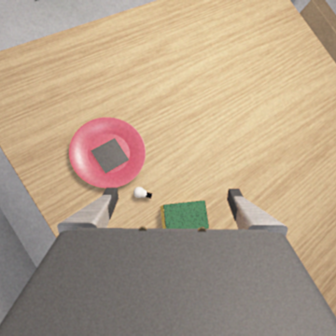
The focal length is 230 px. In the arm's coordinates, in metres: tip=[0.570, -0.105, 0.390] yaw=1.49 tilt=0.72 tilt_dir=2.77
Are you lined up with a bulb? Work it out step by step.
Bulb: pixel (142, 193)
Where the gripper would land if lowered vertically: (135, 211)
Error right in the image ≈ 0.011 m
Error up in the image ≈ 0.036 m
Image right, in the arm's axes = (cos(yaw), sin(yaw)) = (cos(1.49), sin(1.49)) = (0.081, 0.997)
Image up, in the arm's axes = (-sin(yaw), cos(yaw)) = (-0.997, 0.081)
Move = error right × image right + error up × image up = 0.011 × (0.081, 0.997) + 0.036 × (-0.997, 0.081) = (-0.035, 0.014) m
New position = tip + move = (0.570, -0.105) + (-0.035, 0.014) = (0.535, -0.091) m
Distance to move = √((-0.035)² + 0.014²) = 0.038 m
Lined up (within 0.02 m)? 0.038 ≥ 0.02, so no
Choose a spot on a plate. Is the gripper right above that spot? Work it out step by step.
Plate: pixel (97, 137)
Where the gripper would land if lowered vertically: (135, 211)
Error right in the image ≈ -0.091 m
Error up in the image ≈ 0.159 m
Image right, in the arm's axes = (cos(yaw), sin(yaw)) = (cos(1.49), sin(1.49)) = (0.081, 0.997)
Image up, in the arm's axes = (-sin(yaw), cos(yaw)) = (-0.997, 0.081)
Move = error right × image right + error up × image up = -0.091 × (0.081, 0.997) + 0.159 × (-0.997, 0.081) = (-0.166, -0.078) m
New position = tip + move = (0.570, -0.105) + (-0.166, -0.078) = (0.404, -0.183) m
Distance to move = √((-0.166)² + (-0.078)²) = 0.183 m
Lined up (within 0.02 m)? 0.183 ≥ 0.02, so no
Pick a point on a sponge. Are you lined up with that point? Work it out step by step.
Sponge: pixel (185, 215)
Where the gripper would land if lowered vertically: (135, 211)
Error right in the image ≈ 0.102 m
Error up in the image ≈ -0.008 m
Image right, in the arm's axes = (cos(yaw), sin(yaw)) = (cos(1.49), sin(1.49)) = (0.081, 0.997)
Image up, in the arm's axes = (-sin(yaw), cos(yaw)) = (-0.997, 0.081)
Move = error right × image right + error up × image up = 0.102 × (0.081, 0.997) + (-0.008) × (-0.997, 0.081) = (0.016, 0.101) m
New position = tip + move = (0.570, -0.105) + (0.016, 0.101) = (0.586, -0.004) m
Distance to move = √(0.016² + 0.101²) = 0.102 m
Lined up (within 0.02 m)? 0.102 ≥ 0.02, so no
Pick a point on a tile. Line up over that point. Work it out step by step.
Tile: pixel (109, 155)
Where the gripper would land if lowered vertically: (135, 211)
Error right in the image ≈ -0.062 m
Error up in the image ≈ 0.119 m
Image right, in the arm's axes = (cos(yaw), sin(yaw)) = (cos(1.49), sin(1.49)) = (0.081, 0.997)
Image up, in the arm's axes = (-sin(yaw), cos(yaw)) = (-0.997, 0.081)
Move = error right × image right + error up × image up = -0.062 × (0.081, 0.997) + 0.119 × (-0.997, 0.081) = (-0.124, -0.052) m
New position = tip + move = (0.570, -0.105) + (-0.124, -0.052) = (0.446, -0.157) m
Distance to move = √((-0.124)² + (-0.052)²) = 0.134 m
Lined up to begin with (within 0.02 m)? 0.134 ≥ 0.02, so no
